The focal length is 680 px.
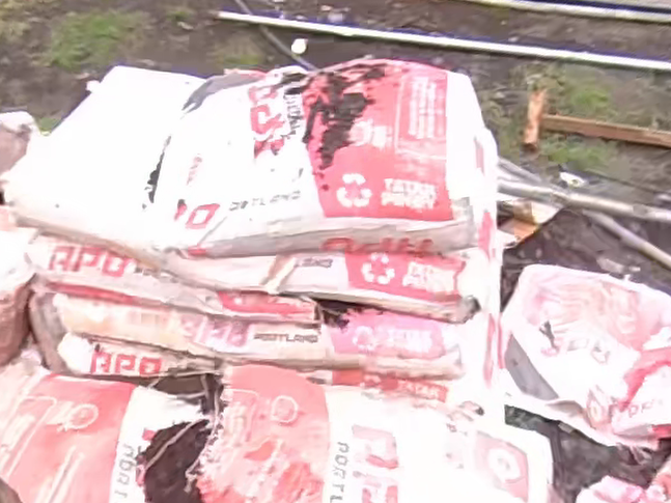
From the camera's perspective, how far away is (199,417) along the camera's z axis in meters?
1.065

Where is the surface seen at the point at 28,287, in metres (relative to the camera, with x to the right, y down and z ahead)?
(-0.562, 0.066, 1.239)

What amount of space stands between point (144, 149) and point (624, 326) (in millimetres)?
1191

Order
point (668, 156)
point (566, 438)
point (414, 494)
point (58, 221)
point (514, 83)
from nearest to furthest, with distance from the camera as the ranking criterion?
point (414, 494)
point (58, 221)
point (566, 438)
point (668, 156)
point (514, 83)

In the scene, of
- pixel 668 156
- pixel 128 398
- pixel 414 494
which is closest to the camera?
pixel 414 494

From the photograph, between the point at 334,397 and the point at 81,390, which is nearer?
the point at 334,397

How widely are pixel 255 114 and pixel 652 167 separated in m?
1.486

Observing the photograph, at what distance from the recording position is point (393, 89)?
3.192 feet

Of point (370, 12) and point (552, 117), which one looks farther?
point (370, 12)

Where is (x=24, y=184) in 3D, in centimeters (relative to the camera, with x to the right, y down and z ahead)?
(-45.1, -9.8, 97.4)

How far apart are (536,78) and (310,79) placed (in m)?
1.496

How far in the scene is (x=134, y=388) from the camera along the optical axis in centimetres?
110.9

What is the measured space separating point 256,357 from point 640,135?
1507 millimetres

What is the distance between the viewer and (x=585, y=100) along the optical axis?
7.316ft

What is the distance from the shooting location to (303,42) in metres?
2.615

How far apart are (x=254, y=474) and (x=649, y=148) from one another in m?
1.649

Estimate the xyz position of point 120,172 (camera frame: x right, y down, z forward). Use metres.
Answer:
(-0.308, -0.113, 0.969)

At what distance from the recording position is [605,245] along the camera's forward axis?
1.840 meters

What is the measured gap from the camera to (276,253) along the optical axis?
0.902 metres

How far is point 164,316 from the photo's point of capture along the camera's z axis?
3.524 ft

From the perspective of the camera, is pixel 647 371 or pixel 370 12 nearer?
pixel 647 371

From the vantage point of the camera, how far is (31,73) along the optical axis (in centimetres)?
251.9

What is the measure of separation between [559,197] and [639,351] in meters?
0.505
